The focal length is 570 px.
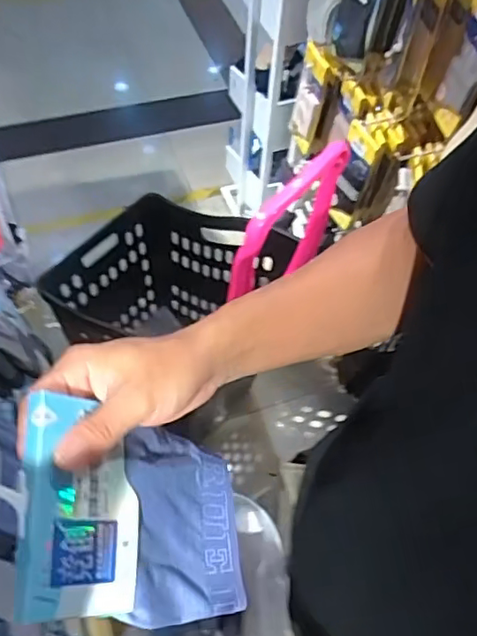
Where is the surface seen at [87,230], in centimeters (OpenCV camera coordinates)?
(-60.3, -34.3, 232.3)

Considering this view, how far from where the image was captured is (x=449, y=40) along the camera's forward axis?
110.2cm

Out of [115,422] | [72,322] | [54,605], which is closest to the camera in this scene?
[54,605]

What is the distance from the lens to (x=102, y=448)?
0.33 m

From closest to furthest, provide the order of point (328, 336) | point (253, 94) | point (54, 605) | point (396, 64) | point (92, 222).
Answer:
point (54, 605)
point (328, 336)
point (396, 64)
point (253, 94)
point (92, 222)

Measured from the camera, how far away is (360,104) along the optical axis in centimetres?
132.6

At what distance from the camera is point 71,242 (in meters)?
2.27

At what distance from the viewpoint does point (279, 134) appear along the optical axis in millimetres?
1806

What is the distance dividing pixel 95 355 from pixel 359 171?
1057 millimetres

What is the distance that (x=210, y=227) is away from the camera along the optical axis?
1.37 m

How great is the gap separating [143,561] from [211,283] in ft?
4.02

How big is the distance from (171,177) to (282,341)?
218.6 centimetres

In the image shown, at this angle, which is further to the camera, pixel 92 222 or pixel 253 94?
pixel 92 222

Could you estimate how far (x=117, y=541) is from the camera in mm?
330

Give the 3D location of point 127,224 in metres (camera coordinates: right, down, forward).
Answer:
(-0.274, -0.228, 1.442)

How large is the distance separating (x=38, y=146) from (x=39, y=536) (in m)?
2.32

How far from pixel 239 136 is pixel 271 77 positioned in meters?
0.43

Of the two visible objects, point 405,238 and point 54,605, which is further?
point 405,238

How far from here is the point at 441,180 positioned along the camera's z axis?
0.41m

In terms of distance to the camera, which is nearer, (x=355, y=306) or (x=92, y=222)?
(x=355, y=306)

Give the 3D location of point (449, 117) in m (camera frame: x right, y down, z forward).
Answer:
(0.403, -0.382, 1.121)

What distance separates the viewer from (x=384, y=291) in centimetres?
44.6

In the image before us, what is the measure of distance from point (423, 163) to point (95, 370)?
39.47 inches
